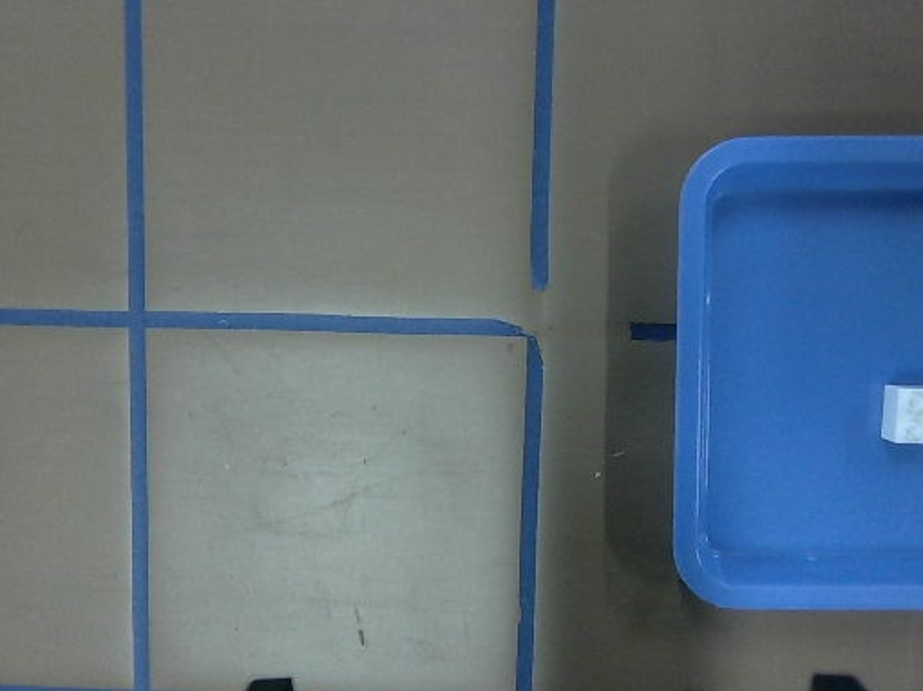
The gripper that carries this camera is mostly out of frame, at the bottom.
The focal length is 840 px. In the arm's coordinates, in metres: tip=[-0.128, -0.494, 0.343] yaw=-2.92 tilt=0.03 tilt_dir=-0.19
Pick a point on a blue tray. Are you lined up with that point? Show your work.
Blue tray: at (855, 265)
Where the gripper would land: (526, 424)
Gap right in the picture ≈ 0.193 m
Gap up in the picture ≈ 0.094 m
Picture right, in the arm's axes = (cos(yaw), sin(yaw)) = (cos(-2.92), sin(-2.92)) = (-0.976, -0.220)
Picture up, in the arm's axes = (-sin(yaw), cos(yaw)) = (0.220, -0.976)
Move = gap right × picture right + gap up × picture up = 0.193 × (-0.976, -0.220) + 0.094 × (0.220, -0.976) = (-0.168, -0.134) m
Target = tip + move = (-0.128, -0.494) + (-0.168, -0.134) = (-0.296, -0.628) m
Length of the move = √((-0.168)² + (-0.134)²) = 0.215 m
Lined up (within 0.02 m)? 0.215 ≥ 0.02, so no
